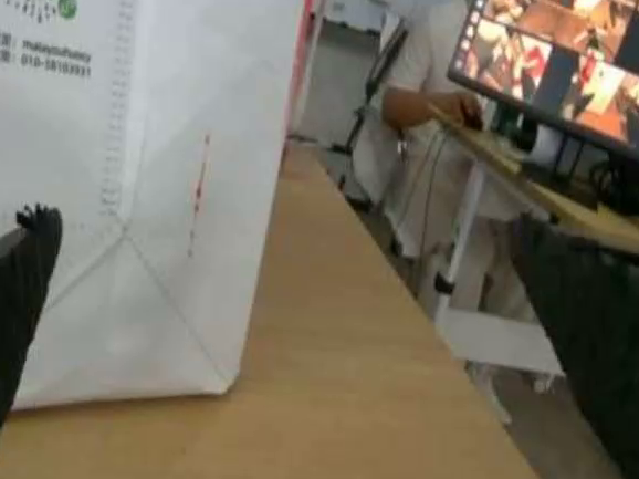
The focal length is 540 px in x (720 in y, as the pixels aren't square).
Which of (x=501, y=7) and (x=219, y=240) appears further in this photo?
(x=501, y=7)

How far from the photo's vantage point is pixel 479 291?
6.199 feet

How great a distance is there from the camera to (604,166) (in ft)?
4.604

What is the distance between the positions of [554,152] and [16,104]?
1395mm

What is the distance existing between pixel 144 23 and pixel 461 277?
1.638m

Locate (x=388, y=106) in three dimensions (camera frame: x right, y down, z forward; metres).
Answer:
(0.242, -0.365, 2.019)

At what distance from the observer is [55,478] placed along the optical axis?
0.289 m

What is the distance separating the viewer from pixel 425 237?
198.6 cm

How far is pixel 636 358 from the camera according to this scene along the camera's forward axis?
0.096 m

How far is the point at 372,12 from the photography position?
3.053m

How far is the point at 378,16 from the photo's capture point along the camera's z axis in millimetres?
3069

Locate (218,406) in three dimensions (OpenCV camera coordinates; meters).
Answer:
(-0.074, 0.090, 0.383)

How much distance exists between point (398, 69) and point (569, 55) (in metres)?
0.868

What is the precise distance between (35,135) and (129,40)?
0.062 metres

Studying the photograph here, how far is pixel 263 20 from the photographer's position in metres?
0.311

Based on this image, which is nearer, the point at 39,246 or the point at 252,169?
the point at 39,246

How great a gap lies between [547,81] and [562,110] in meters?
0.060

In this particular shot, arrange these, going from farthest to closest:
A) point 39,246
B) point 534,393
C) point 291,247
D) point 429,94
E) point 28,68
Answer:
point 534,393, point 429,94, point 291,247, point 28,68, point 39,246

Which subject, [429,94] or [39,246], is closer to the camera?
[39,246]

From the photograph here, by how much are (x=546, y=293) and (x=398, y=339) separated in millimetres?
434

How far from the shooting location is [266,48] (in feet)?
1.040

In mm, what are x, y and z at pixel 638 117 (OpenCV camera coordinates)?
(675, -197, 1256)

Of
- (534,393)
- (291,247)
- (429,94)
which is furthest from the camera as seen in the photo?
(534,393)
